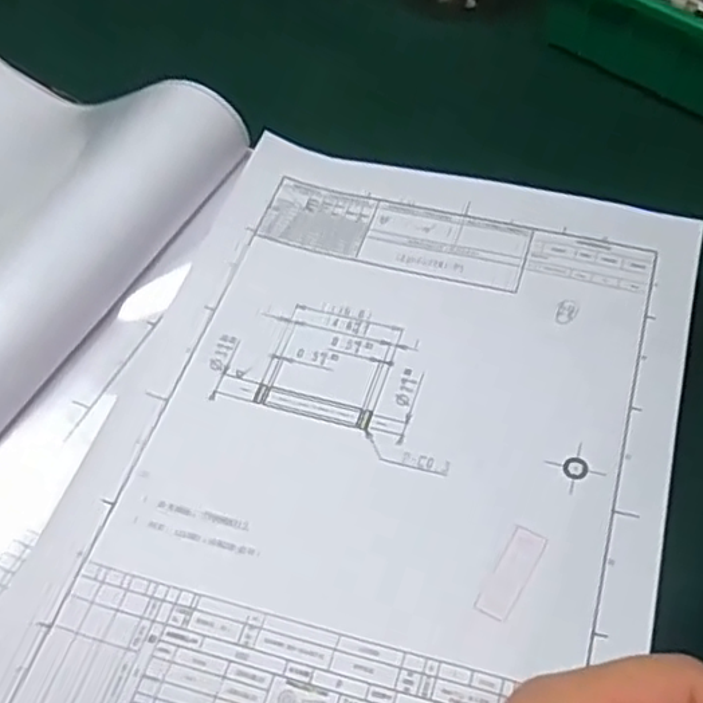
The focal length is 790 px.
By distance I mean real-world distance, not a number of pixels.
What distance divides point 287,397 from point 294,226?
0.296ft

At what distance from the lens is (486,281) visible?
1.133 ft

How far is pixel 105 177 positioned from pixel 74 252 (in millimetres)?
41

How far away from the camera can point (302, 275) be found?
0.35 meters

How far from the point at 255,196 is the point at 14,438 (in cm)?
14.9

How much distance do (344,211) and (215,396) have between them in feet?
0.36

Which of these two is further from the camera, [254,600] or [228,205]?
[228,205]

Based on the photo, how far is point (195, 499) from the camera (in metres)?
0.30

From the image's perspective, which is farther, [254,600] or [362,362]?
[362,362]

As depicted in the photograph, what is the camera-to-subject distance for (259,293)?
35.0 cm

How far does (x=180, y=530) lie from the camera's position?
0.29m

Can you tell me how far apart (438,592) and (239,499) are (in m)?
0.08

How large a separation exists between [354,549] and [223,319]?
118 mm

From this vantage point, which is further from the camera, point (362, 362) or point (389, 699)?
point (362, 362)

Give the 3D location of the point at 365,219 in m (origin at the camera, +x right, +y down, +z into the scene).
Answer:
(0.007, -0.061, 0.371)

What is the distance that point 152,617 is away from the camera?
0.27 meters

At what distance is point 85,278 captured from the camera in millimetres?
348

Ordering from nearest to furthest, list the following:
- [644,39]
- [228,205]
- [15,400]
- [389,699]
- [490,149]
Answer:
[389,699] < [15,400] < [228,205] < [644,39] < [490,149]

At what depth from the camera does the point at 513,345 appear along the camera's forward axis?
1.066 feet

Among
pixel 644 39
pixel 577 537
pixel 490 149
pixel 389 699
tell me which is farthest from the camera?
pixel 490 149

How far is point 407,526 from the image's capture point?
11.23 inches

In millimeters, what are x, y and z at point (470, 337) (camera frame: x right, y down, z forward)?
(50, -6, 328)

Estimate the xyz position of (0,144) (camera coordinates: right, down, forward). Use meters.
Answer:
(-0.178, -0.105, 0.428)
